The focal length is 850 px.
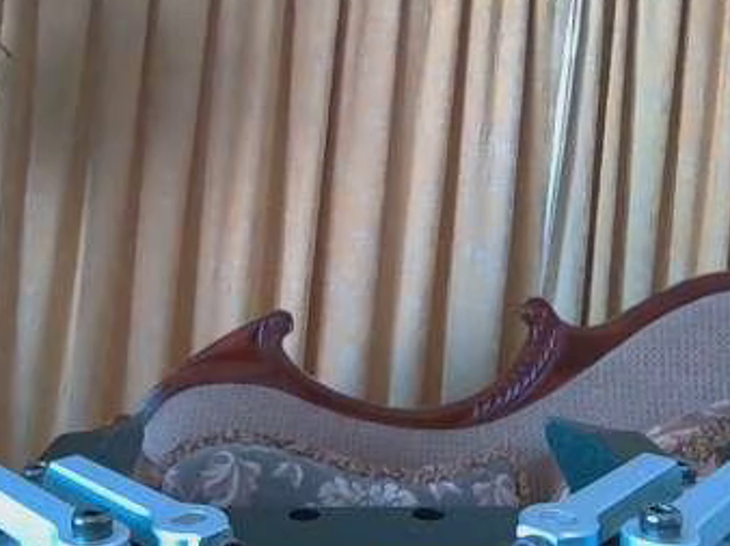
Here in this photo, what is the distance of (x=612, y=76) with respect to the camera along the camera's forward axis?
2424 mm

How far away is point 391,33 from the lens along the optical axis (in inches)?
93.01

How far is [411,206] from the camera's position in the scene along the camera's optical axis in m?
2.392

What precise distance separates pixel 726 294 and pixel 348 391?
992mm

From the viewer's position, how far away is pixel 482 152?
93.77 inches

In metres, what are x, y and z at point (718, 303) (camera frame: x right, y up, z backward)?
(0.759, -0.063, -1.896)

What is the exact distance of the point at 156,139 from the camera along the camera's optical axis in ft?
7.725

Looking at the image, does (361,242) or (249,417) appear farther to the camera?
(361,242)

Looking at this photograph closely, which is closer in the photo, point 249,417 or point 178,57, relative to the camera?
point 249,417

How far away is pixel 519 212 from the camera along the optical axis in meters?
2.396

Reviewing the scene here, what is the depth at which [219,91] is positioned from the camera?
2357 mm

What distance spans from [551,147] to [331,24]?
704mm

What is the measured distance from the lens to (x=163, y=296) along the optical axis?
2.387 metres

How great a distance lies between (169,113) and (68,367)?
2.570 ft

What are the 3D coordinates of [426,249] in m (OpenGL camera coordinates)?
(0.168, 0.068, -2.398)

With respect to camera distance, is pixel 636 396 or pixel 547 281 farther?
pixel 547 281

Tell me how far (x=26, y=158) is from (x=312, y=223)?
826 mm

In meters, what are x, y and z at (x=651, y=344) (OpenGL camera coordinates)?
(0.611, -0.151, -1.882)

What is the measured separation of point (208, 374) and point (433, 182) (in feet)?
2.966

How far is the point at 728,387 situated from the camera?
182.4 centimetres

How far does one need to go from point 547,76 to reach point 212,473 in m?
1.467
